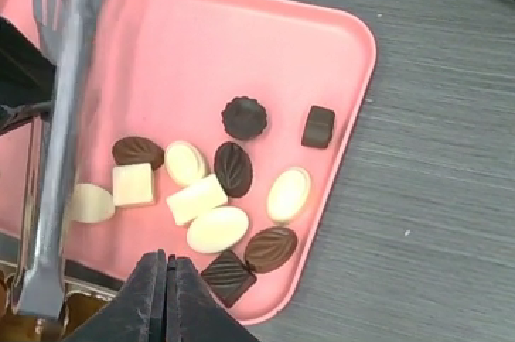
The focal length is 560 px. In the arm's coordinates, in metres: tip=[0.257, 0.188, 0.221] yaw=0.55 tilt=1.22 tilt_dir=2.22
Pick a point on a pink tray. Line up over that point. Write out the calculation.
Pink tray: at (183, 47)
Where the gripper would land: (265, 338)
Error right in the picture: about -0.049 m
Error up in the picture: about 0.207 m
Picture right, in the arm's axes = (cos(yaw), sin(yaw)) = (cos(0.55), sin(0.55)) = (0.853, 0.523)
Picture up, in the arm's axes = (-sin(yaw), cos(yaw)) = (-0.523, 0.853)
Move = error right * picture right + error up * picture up = -0.049 * (0.853, 0.523) + 0.207 * (-0.523, 0.853) = (-0.150, 0.151) m
Goal = tip + move = (0.257, 0.188) + (-0.150, 0.151) = (0.107, 0.339) m
Length of the move = sqrt((-0.150)^2 + 0.151^2) = 0.213 m
Lined up before moving (within 0.02 m)? 0.213 >= 0.02, so no
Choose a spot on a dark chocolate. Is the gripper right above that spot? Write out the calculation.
Dark chocolate: at (234, 170)
Where the gripper would land: (265, 338)
Error right in the picture: about -0.013 m
Error up in the picture: about 0.103 m
Picture right, in the arm's axes = (cos(yaw), sin(yaw)) = (cos(0.55), sin(0.55)) = (0.853, 0.523)
Picture up, in the arm's axes = (-sin(yaw), cos(yaw)) = (-0.523, 0.853)
Move = error right * picture right + error up * picture up = -0.013 * (0.853, 0.523) + 0.103 * (-0.523, 0.853) = (-0.065, 0.081) m
Goal = tip + move = (0.257, 0.188) + (-0.065, 0.081) = (0.192, 0.269) m
Length of the move = sqrt((-0.065)^2 + 0.081^2) = 0.104 m
Lined up (within 0.02 m)? 0.104 >= 0.02, so no
